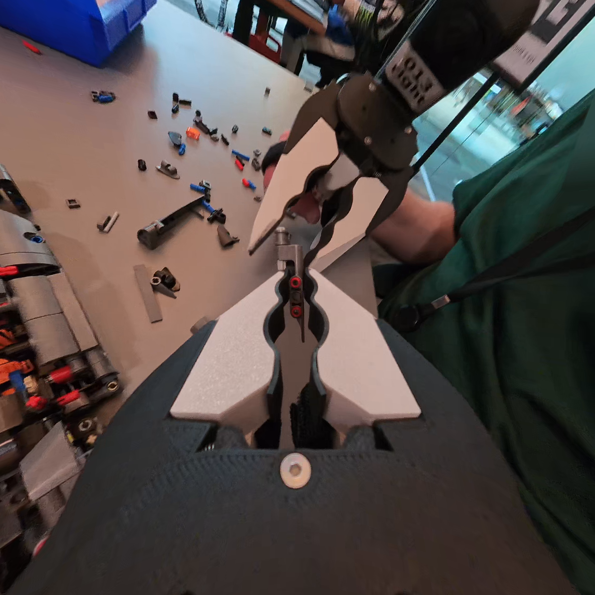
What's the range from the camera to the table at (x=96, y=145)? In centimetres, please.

Relative to the camera, the table at (x=96, y=145) sits at a depth of 25.0 cm.

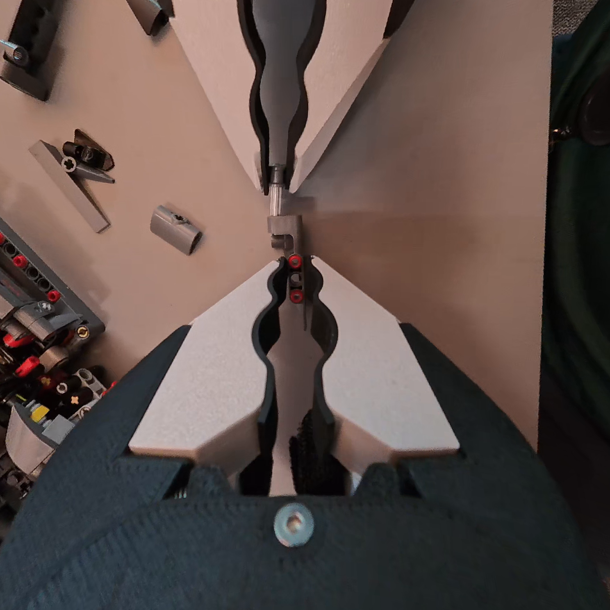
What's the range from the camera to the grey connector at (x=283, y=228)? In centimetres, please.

Relative to the camera, the grey connector at (x=283, y=228) sits at a depth of 14.4 cm.

